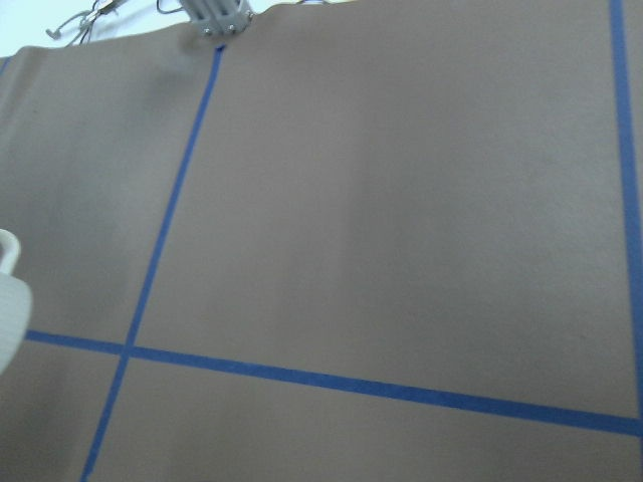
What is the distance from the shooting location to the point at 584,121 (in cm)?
36.6

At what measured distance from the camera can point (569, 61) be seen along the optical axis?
0.39 m

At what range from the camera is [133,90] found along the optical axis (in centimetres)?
57.0

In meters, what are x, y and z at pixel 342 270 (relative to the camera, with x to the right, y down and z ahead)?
(0.016, 0.025, 0.379)

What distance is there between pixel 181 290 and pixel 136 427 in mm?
117

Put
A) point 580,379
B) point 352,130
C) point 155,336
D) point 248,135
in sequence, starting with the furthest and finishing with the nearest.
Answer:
point 248,135 → point 352,130 → point 155,336 → point 580,379

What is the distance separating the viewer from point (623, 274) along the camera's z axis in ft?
1.02

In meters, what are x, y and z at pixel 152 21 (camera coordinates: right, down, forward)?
(-0.297, -0.380, 0.809)

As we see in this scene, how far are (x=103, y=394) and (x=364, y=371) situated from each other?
230mm

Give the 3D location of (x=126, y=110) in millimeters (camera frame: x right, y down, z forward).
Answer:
(-236, -155, 558)

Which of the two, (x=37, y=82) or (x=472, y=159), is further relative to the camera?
(x=37, y=82)

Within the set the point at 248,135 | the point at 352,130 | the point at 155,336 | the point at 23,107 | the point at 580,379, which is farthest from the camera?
the point at 23,107

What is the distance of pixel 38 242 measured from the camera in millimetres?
509

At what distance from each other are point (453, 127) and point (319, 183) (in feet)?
0.41

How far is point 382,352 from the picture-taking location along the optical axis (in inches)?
13.39

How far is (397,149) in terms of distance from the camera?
411mm

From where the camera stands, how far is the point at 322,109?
0.46 m

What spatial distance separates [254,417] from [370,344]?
0.10 m

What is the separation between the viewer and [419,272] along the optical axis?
0.36 metres

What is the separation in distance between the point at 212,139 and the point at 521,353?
35.8cm

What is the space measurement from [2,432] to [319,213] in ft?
1.14

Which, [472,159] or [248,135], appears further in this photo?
[248,135]

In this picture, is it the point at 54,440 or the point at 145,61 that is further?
the point at 145,61
